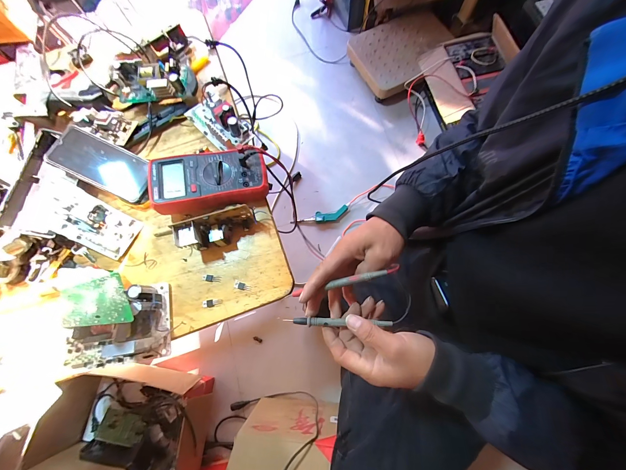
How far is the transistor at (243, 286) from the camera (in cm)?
41.8
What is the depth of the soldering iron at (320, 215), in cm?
101.0
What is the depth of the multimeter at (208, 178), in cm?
43.4
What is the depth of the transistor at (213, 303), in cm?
41.4
